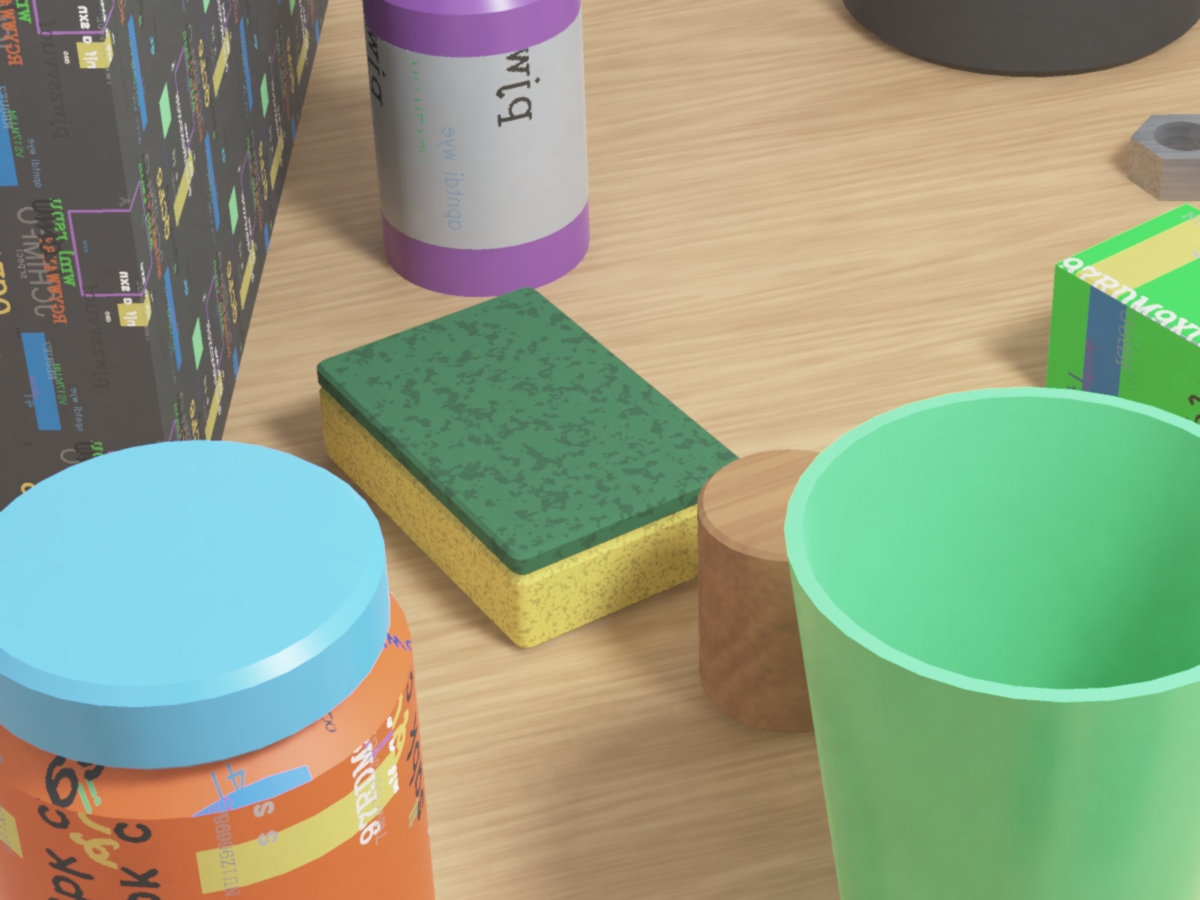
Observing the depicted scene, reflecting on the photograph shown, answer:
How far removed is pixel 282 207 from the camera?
2.544ft

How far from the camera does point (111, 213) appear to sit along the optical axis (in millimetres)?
576

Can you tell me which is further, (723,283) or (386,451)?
(723,283)

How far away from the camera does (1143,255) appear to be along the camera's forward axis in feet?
2.183

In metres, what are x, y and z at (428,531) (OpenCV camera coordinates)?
(-0.040, 0.019, 0.632)

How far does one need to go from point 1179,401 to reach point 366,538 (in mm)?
306

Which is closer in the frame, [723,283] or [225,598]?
[225,598]

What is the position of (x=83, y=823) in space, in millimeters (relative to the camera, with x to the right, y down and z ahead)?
(-71, 52, 378)

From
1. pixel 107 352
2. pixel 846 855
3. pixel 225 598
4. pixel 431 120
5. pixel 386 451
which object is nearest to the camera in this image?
pixel 225 598

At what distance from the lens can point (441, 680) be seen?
0.604m

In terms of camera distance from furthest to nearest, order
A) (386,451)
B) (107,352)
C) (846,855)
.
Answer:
(386,451)
(107,352)
(846,855)

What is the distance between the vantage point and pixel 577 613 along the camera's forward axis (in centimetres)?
61.2

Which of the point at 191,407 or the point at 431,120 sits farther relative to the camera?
the point at 431,120

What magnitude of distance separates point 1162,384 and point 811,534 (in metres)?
0.193

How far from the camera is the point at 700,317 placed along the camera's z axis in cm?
72.1

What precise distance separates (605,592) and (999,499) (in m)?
0.126

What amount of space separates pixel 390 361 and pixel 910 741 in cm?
23.9

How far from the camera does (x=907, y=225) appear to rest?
2.482 feet

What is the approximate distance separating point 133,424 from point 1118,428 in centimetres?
22.5

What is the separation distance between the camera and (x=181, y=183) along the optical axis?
0.632m

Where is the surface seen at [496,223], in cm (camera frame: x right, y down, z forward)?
(-2.7, -6.0, 72.0)

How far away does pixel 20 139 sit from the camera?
56.6 centimetres

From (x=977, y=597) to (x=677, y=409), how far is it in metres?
0.132
